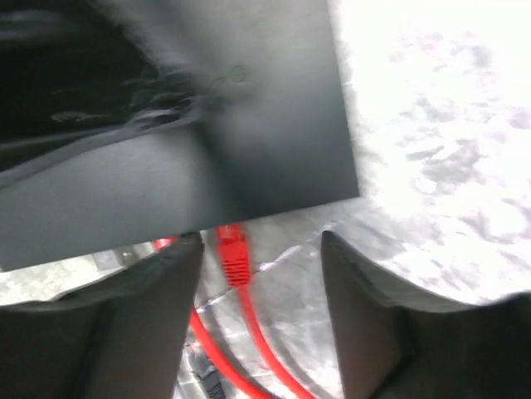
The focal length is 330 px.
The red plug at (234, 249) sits 0.5 in from the gripper's fingertips.
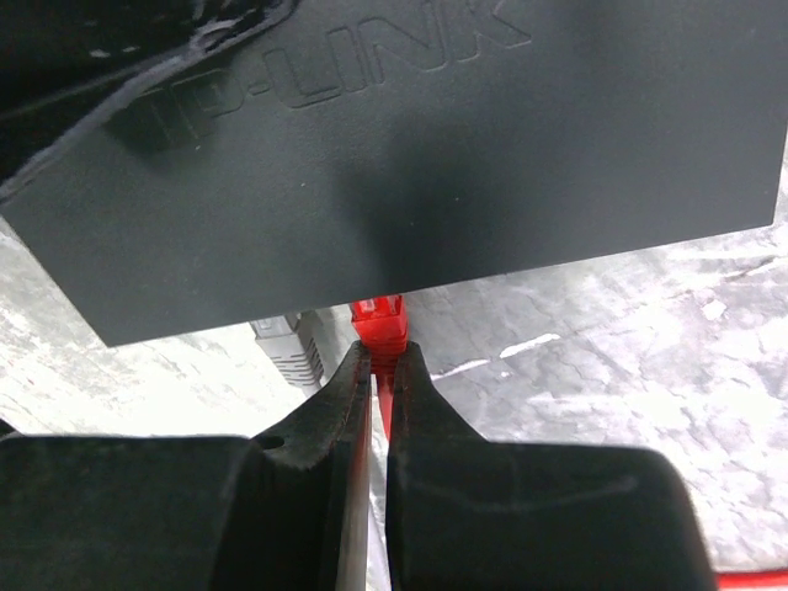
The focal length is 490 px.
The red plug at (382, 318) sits 0.9 in from the gripper's fingertips.
